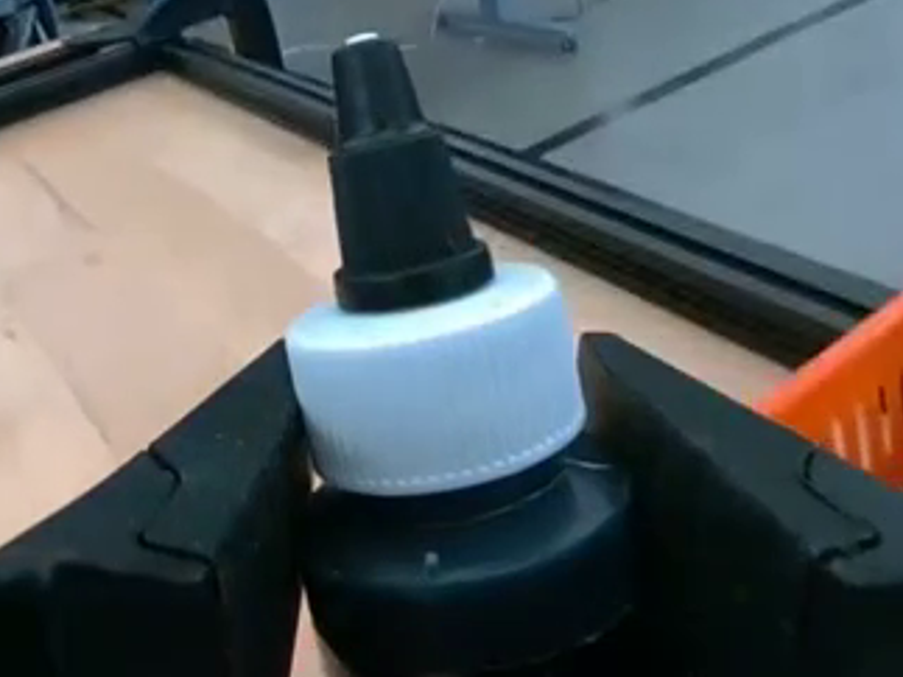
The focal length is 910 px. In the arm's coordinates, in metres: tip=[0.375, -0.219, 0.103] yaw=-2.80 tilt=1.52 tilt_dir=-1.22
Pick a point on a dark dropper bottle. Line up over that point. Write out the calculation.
Dark dropper bottle: at (440, 440)
Spot straight below the gripper: (441, 370)
Offset right in the picture ≈ -0.001 m
Offset up in the picture ≈ -0.026 m
Picture right, in the arm's axes = (cos(yaw), sin(yaw)) = (cos(-2.80), sin(-2.80)) = (-0.942, -0.335)
Picture up, in the arm's axes = (-sin(yaw), cos(yaw)) = (0.335, -0.942)
Move = offset right × picture right + offset up × picture up = -0.001 × (-0.942, -0.335) + (-0.026) × (0.335, -0.942) = (-0.008, 0.025) m
Goal = tip + move = (0.375, -0.219) + (-0.008, 0.025) = (0.367, -0.194) m
Length of the move = √((-0.008)² + 0.025²) = 0.026 m
Lined up before moving (within 0.02 m)? 0.026 ≥ 0.02, so no
